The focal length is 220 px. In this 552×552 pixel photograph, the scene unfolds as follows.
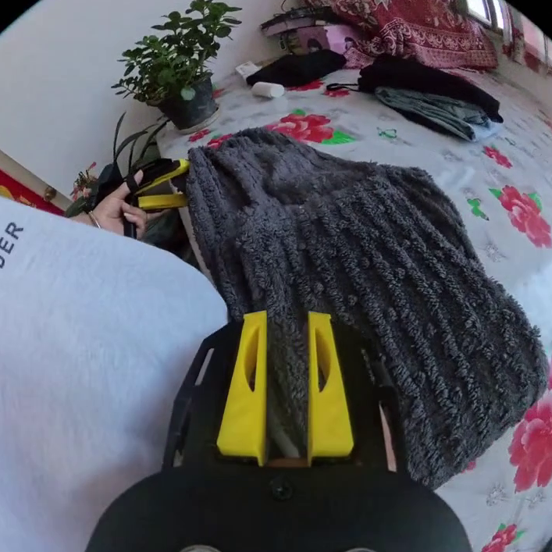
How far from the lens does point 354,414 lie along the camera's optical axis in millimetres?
60

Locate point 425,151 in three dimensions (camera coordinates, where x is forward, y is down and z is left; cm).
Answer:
(35.6, -26.8, -29.3)

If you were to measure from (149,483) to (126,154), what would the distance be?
3.685ft

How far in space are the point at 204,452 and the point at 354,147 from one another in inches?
19.57

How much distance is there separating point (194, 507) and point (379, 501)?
0.046 metres

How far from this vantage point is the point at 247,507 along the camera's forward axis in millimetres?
31

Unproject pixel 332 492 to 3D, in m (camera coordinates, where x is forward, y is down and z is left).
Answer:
(0.034, 0.050, -0.014)

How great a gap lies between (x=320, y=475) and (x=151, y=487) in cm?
4.5

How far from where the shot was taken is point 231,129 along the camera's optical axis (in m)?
0.567

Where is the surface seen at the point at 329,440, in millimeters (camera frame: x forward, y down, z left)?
(52, 48, -17)

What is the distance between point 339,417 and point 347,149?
46.6 cm

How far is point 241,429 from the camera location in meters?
0.057

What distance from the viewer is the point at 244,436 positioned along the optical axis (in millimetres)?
54

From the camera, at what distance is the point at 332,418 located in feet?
0.194

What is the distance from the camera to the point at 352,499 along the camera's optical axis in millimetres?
32

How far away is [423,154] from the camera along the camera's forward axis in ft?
1.152

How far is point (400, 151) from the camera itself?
0.366 m
